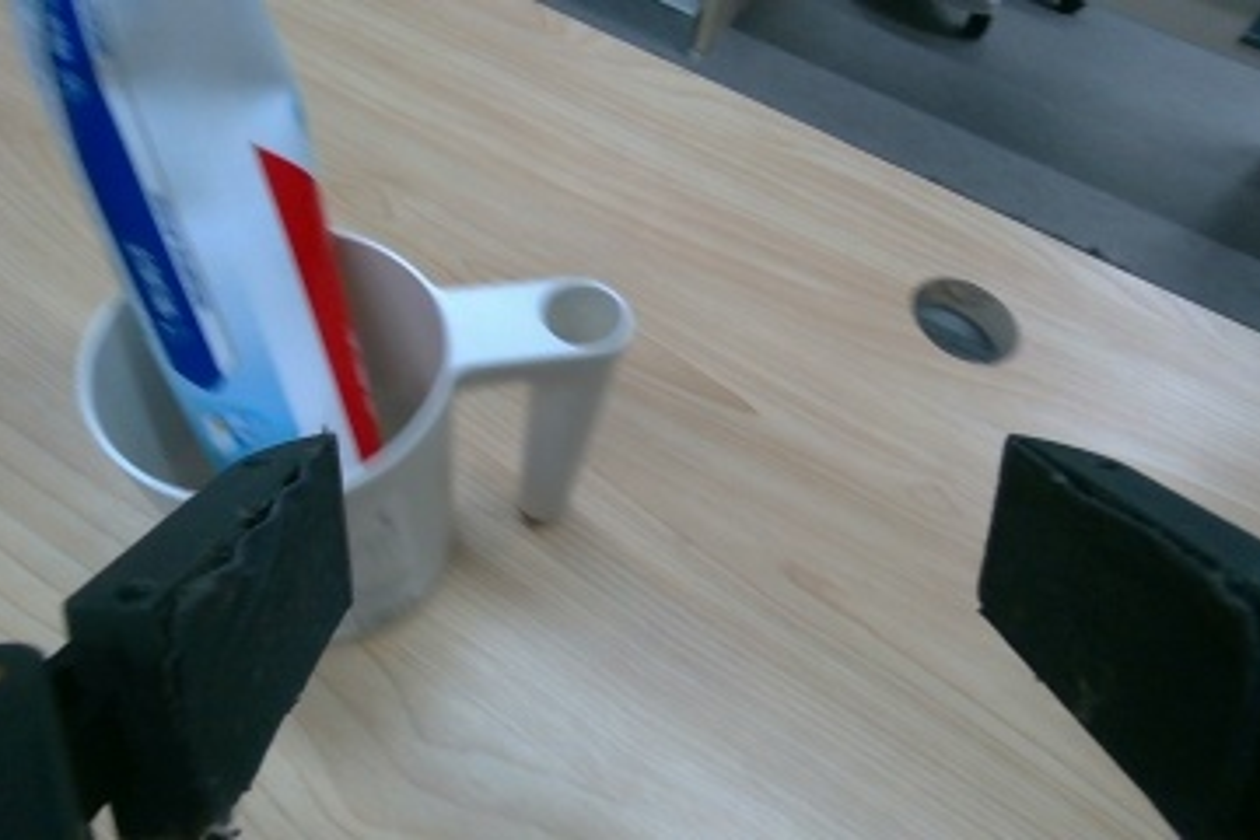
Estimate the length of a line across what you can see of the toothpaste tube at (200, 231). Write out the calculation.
Real size ≈ 4.1 cm
Endpoints: (118, 263), (317, 187)
Apparent size = √((317 − 118)² + (263 − 187)²) = 213 px
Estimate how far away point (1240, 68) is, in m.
1.779
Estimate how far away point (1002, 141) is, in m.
1.479
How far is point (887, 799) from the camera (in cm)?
22.1
